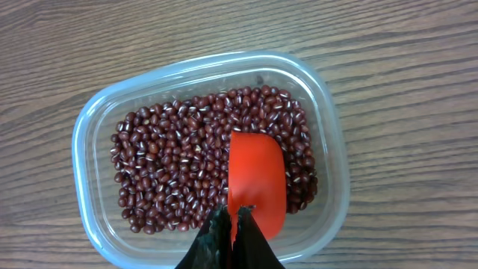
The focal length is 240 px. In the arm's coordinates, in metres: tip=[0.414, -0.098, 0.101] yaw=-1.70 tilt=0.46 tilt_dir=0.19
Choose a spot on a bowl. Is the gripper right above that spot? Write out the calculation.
Bowl: pixel (202, 75)
Spot straight below the gripper: (257, 176)
Gap right in the image ≈ -0.027 m
Gap up in the image ≈ 0.068 m
Image right, in the arm's axes = (cos(yaw), sin(yaw)) = (cos(-1.70), sin(-1.70)) = (-0.129, -0.992)
Image up, in the arm's axes = (-sin(yaw), cos(yaw)) = (0.992, -0.129)
Move = gap right * image right + gap up * image up = -0.027 * (-0.129, -0.992) + 0.068 * (0.992, -0.129) = (0.071, 0.018) m
Goal = tip + move = (0.414, -0.098) + (0.071, 0.018) = (0.485, -0.080) m
Length of the move = sqrt(0.071^2 + 0.018^2) = 0.073 m
Lined up (within 0.02 m)? 0.073 >= 0.02, so no
